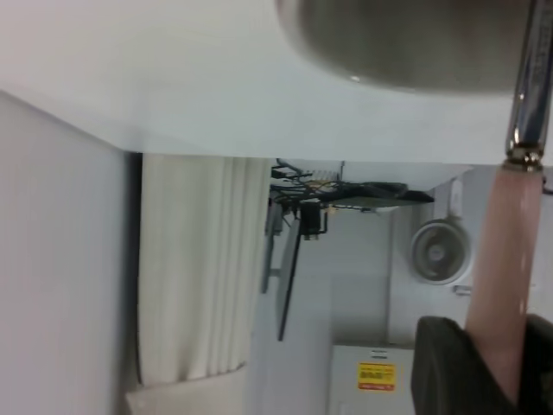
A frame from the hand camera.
From this vantage point, how far off is the yellow label at (377,375)?
2353 mm
From this vantage point, how far off is the spot at (92,291)?
665 mm
From this vantage point, how far off is the spot at (333,175)?
1447 mm
From this vantage point, how far off is the spot at (204,44)?
327 mm
